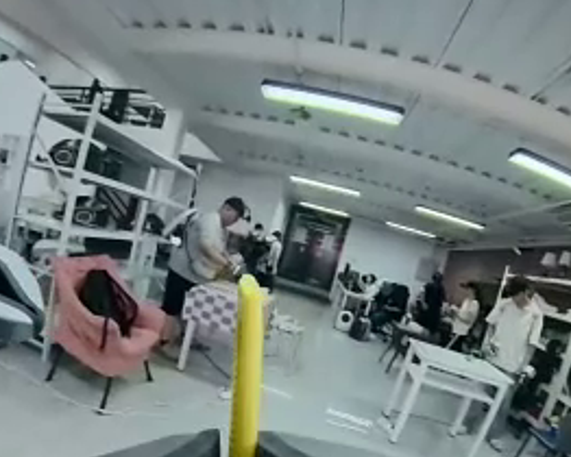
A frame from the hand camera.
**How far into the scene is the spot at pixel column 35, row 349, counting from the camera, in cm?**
217.9 cm.

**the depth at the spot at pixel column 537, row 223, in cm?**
501.9 cm.

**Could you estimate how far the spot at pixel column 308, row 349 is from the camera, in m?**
4.678 m.

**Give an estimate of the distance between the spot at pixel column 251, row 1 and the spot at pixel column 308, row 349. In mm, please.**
4285 mm.

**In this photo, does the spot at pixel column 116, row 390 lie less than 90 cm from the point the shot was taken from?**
Nope.

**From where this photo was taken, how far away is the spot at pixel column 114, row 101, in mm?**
8411 mm.

